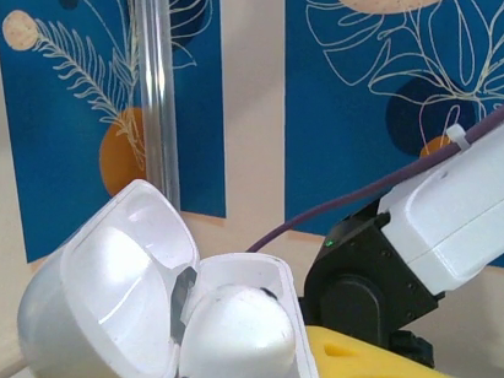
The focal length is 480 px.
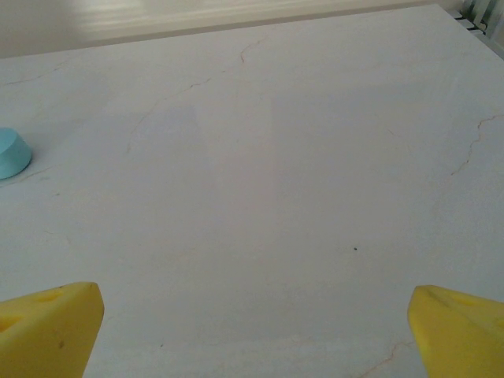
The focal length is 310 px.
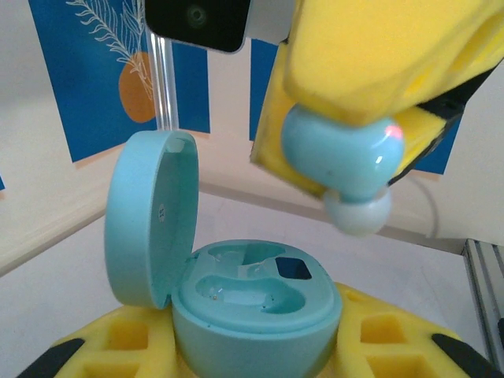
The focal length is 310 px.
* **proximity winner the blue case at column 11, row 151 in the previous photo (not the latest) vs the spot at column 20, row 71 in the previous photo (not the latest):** blue case at column 11, row 151 in the previous photo (not the latest)
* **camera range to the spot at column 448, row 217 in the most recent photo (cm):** 62
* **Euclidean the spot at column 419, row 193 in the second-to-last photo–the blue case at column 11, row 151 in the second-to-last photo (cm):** 30
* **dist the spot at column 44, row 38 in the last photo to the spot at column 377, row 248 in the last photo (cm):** 70
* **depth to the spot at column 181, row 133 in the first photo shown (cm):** 83
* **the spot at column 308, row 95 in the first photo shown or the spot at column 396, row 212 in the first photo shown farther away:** spot at column 308, row 95 in the first photo shown
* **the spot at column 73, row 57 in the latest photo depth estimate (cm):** 57
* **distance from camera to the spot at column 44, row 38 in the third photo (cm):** 51
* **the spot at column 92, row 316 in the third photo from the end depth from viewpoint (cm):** 6
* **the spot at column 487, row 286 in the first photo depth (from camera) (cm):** 64
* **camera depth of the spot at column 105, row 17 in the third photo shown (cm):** 61
